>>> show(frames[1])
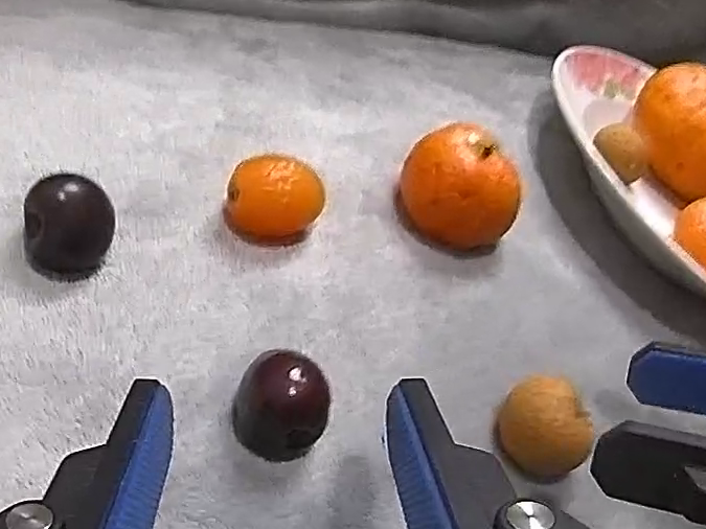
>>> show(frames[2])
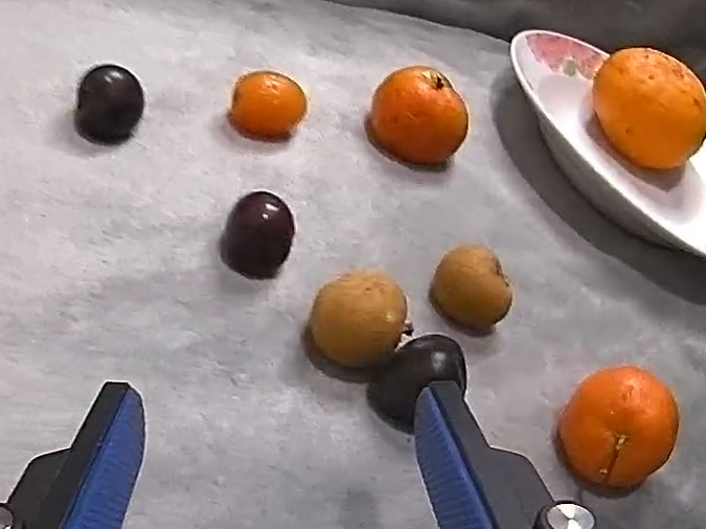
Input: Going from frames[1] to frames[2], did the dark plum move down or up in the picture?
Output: up
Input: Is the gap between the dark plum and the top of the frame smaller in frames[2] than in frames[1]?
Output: yes
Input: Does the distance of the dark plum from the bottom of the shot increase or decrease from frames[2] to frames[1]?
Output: decrease
